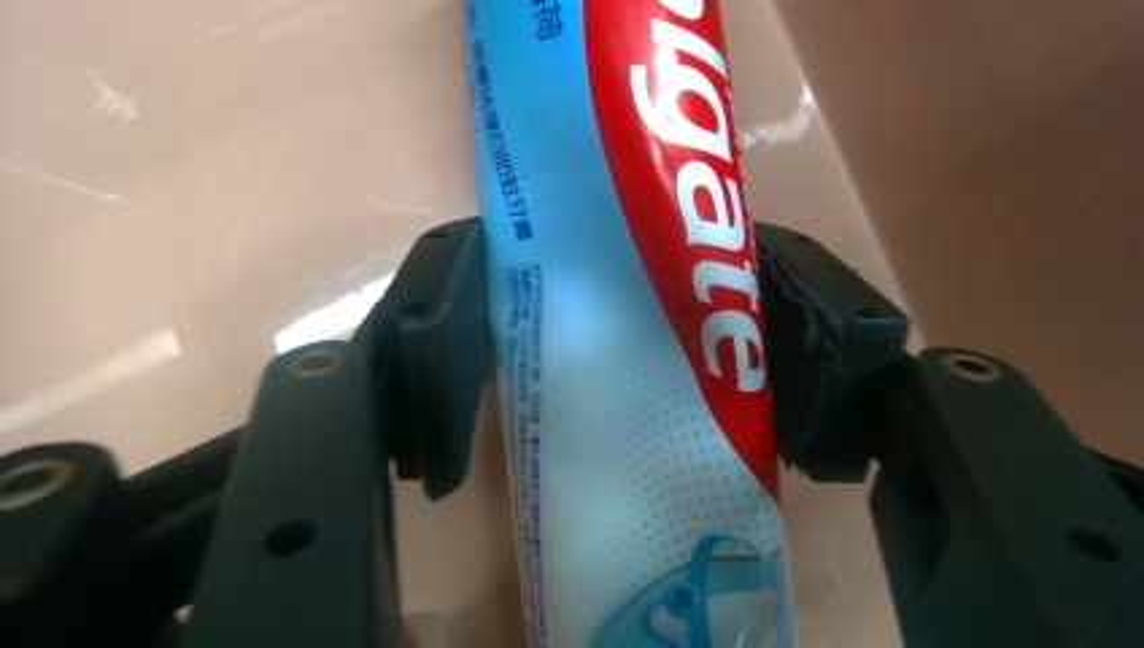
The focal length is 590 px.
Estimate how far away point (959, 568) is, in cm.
6.1
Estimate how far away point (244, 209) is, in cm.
13.3
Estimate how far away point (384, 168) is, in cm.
13.4
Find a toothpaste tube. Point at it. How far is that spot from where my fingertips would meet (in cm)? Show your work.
Where the fingertips would meet: at (598, 298), depth ~ 10.8 cm
Toothpaste tube: at (624, 306), depth ~ 9.5 cm
Forward = object depth - fingertip depth = 9.5 - 10.8 = -1.3 cm
Right of the fingertips ~ 0.4 cm
Down from the fingertips ~ 0.2 cm
Straight-line distance = sqrt(forward**2 + right**2 + down**2) = sqrt((-1.3)**2 + 0.4**2 + 0.2**2) = 1.4 cm
